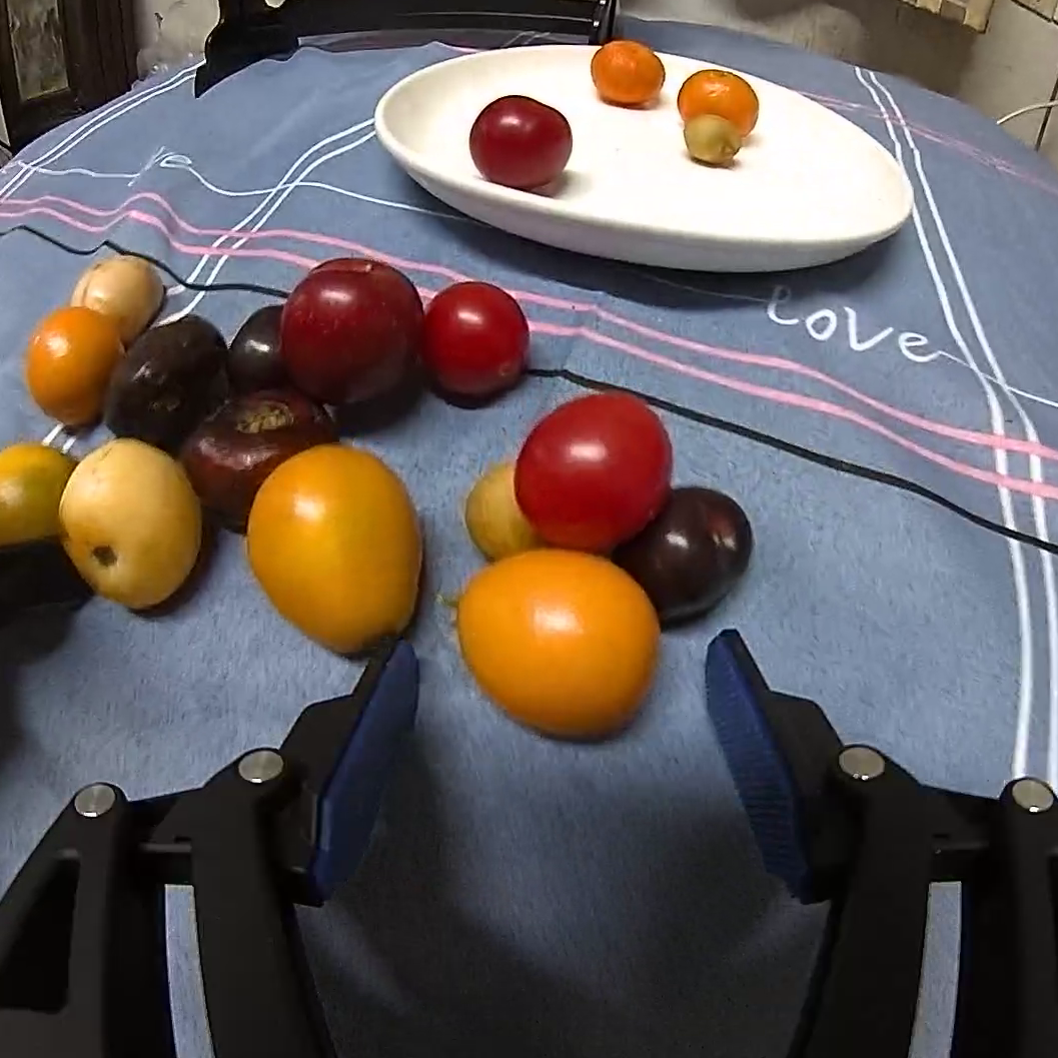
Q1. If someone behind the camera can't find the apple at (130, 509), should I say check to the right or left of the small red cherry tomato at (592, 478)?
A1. left

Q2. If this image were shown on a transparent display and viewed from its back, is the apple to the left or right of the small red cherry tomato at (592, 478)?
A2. right

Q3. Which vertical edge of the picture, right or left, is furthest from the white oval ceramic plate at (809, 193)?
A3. left

